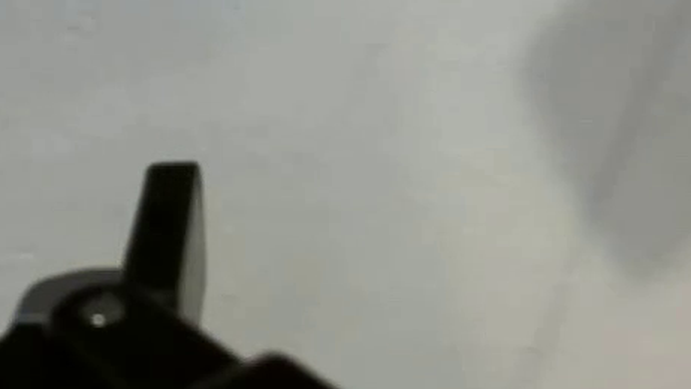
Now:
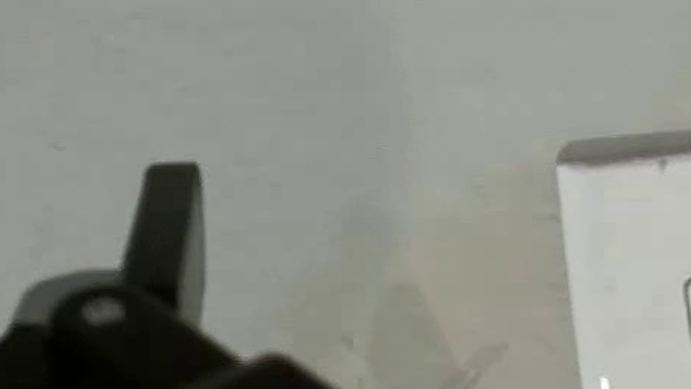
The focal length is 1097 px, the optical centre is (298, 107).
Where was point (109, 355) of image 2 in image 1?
on the gripper
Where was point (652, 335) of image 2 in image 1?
out of view
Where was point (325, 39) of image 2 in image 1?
out of view
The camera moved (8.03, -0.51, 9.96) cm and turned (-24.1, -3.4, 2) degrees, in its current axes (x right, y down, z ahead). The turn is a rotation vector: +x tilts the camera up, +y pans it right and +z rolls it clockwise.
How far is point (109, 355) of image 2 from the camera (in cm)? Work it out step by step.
Same point in image 1: it moves with the camera, so can't triangulate
Depth by eye ≈ 10.8 cm
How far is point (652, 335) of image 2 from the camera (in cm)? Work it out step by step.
Same point in image 1: out of view, so can't triangulate
Depth by eye ≈ 22.1 cm
